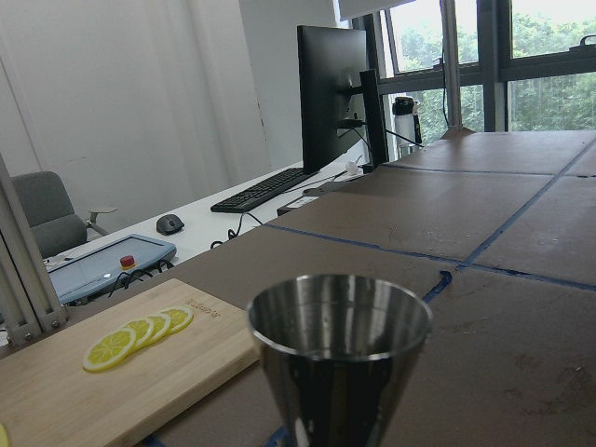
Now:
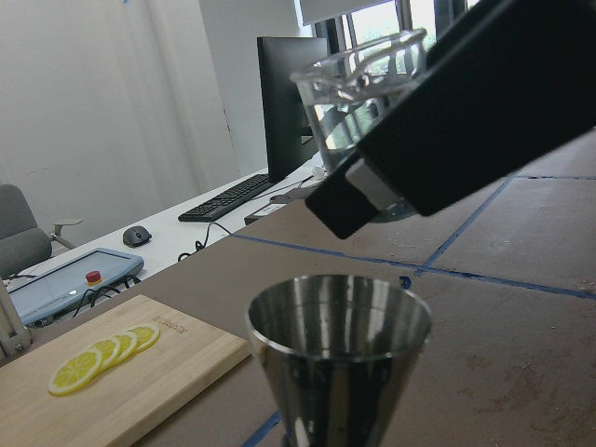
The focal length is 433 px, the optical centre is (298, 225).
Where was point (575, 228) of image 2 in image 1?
out of view
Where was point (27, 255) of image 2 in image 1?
[63, 240]
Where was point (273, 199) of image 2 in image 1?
[306, 192]
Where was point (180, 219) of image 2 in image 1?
[212, 209]
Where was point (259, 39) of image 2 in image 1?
[299, 28]
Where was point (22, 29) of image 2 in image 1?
[66, 20]
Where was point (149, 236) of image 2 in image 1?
[182, 224]
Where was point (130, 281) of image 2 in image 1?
[164, 267]
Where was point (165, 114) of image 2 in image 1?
[200, 106]
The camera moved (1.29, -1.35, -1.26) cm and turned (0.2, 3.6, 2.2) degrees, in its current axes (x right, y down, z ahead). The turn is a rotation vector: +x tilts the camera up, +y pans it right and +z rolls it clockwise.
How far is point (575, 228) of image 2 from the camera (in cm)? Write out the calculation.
Match in image 1: out of view, so can't triangulate
Estimated depth ≈ 60.1 cm
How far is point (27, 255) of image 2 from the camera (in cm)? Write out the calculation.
Match in image 1: (63, 240)
Lens distortion: small
With the camera's turn undone = (63, 240) rotated by (-0.2, -3.6, -2.2) degrees = (27, 252)
Parallax in y = 252 - 255 = -3 px, too small to triangulate
Estimated depth ≈ 205.8 cm
